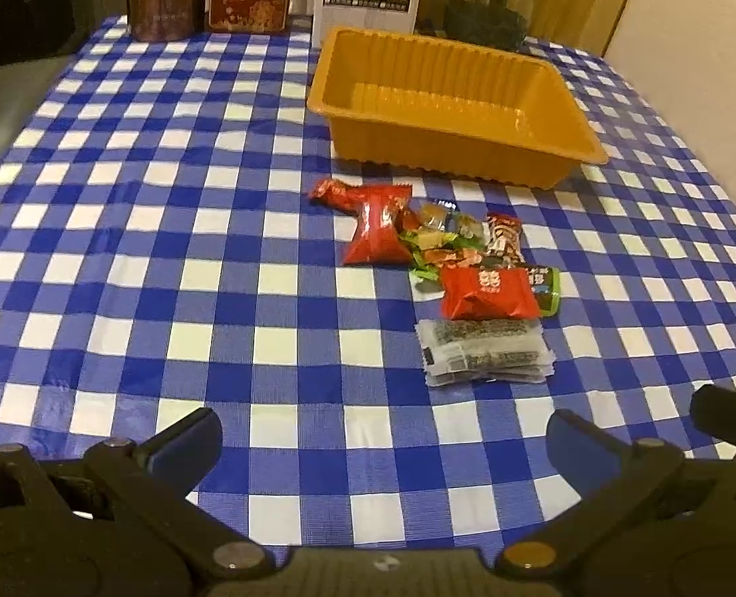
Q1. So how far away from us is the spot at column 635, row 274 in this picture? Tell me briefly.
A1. Roughly 40.7 centimetres.

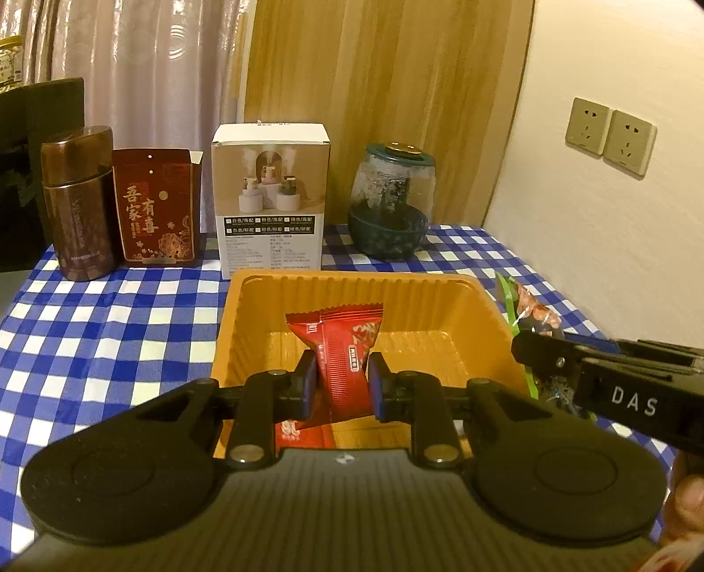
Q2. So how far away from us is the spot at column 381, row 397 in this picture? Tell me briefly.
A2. Roughly 9.9 centimetres.

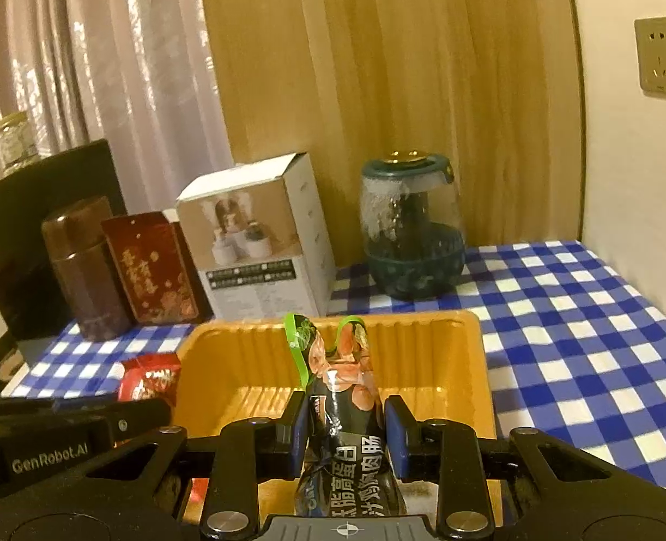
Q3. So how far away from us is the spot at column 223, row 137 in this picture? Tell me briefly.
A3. Roughly 139.0 centimetres.

